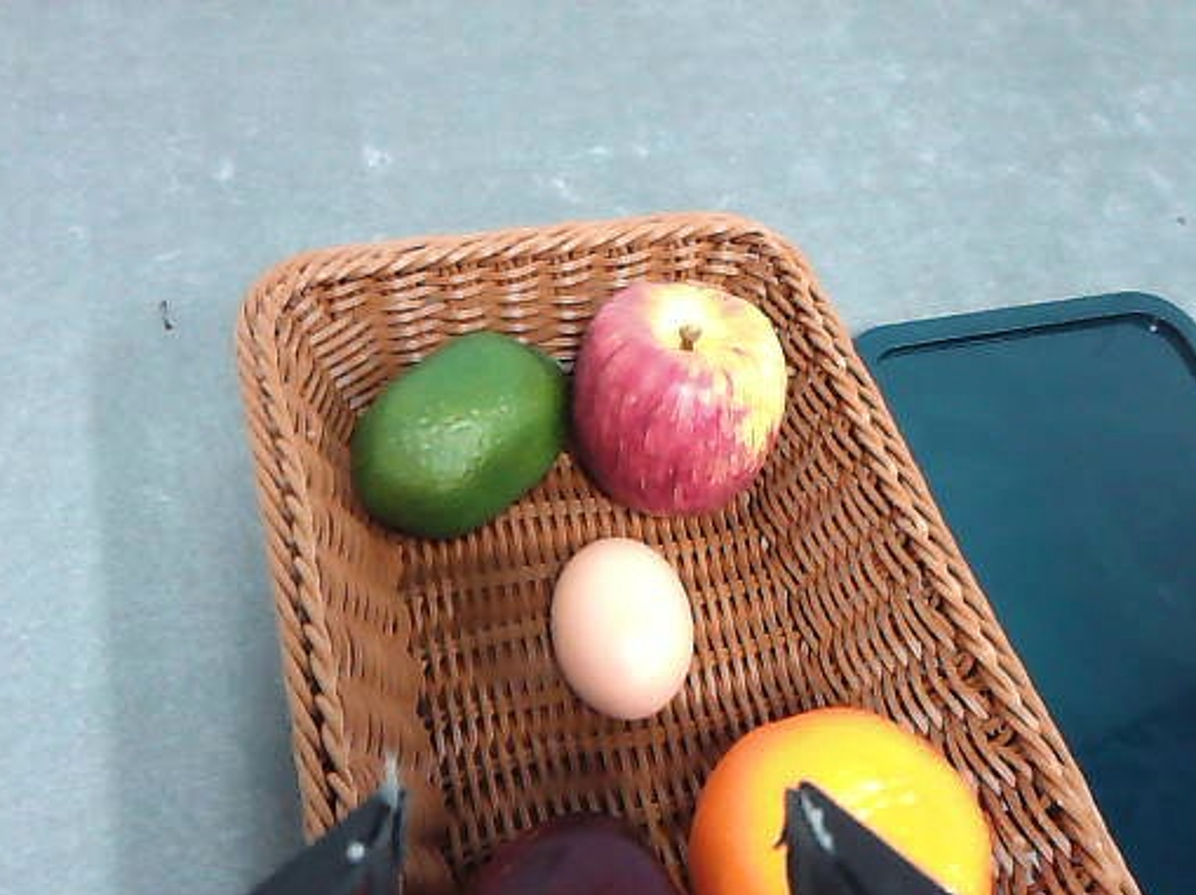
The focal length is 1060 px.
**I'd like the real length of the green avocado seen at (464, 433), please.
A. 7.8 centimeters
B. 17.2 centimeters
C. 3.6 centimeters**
A

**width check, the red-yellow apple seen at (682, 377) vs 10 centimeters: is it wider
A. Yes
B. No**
B

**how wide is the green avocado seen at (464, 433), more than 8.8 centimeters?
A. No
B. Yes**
A

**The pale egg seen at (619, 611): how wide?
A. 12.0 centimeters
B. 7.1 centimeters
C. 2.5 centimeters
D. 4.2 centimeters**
D

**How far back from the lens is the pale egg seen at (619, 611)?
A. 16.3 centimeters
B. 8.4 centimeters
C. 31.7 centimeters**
C

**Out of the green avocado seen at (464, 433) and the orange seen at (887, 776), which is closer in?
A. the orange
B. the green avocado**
A

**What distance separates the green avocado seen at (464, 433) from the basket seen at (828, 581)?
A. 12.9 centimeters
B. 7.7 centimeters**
A

